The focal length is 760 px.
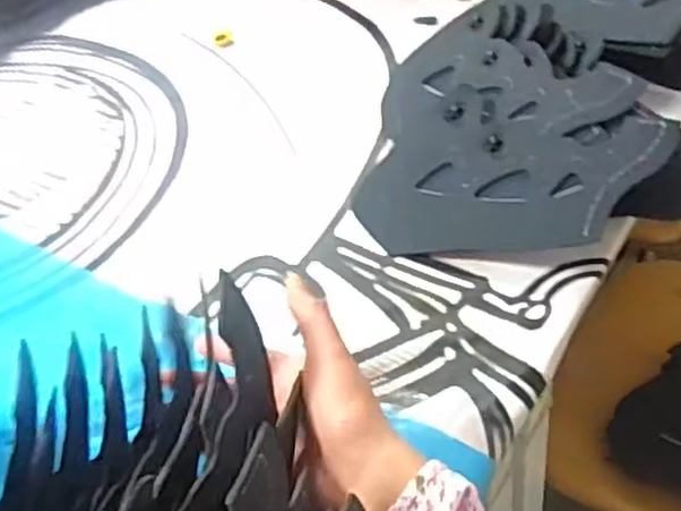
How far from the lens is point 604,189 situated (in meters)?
0.47

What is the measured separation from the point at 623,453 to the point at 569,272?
314 millimetres

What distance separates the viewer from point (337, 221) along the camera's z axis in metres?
0.55

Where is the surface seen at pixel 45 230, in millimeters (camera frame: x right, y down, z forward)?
(-207, -16, 588)

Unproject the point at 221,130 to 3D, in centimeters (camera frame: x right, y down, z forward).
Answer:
(-9.2, -9.9, 64.0)

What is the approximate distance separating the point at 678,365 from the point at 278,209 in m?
0.44

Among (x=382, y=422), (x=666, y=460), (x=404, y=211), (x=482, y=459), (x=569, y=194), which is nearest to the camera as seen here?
(x=382, y=422)

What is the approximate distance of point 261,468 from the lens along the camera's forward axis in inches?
12.10

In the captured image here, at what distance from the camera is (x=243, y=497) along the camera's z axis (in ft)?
0.98

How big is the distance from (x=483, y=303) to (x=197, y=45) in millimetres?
384

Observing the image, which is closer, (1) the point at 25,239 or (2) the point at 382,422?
(2) the point at 382,422

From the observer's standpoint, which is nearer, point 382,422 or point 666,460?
point 382,422

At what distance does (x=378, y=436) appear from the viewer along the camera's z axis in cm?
35.4

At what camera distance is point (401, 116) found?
582 millimetres

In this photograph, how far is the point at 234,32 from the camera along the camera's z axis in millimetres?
721

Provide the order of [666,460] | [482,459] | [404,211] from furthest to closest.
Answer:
[666,460] > [404,211] > [482,459]

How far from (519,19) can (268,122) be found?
0.22 metres

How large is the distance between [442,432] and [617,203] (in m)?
0.18

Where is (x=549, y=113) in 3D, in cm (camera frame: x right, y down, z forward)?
(14.0, -9.5, 49.8)

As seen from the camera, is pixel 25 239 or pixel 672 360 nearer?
pixel 25 239

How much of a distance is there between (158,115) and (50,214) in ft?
0.41

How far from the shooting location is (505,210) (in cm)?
49.7

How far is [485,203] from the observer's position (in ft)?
1.66
